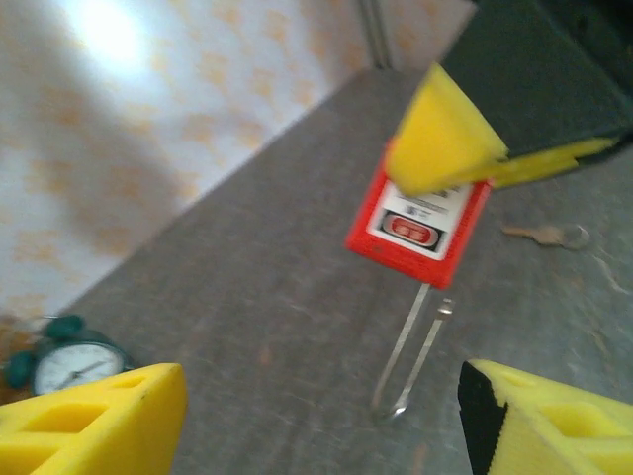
Input: Suppose a grasp at the current spot misses the key @ column 544, row 235. Seen from the camera, which side of the key @ column 544, row 235 did the empty grasp land on, right or left?
Output: left
Input: Which way would a fan aimed from the thin shackle @ column 407, row 356 at the key @ column 544, row 235 push the air, right or left as seen by the camera?
Output: right
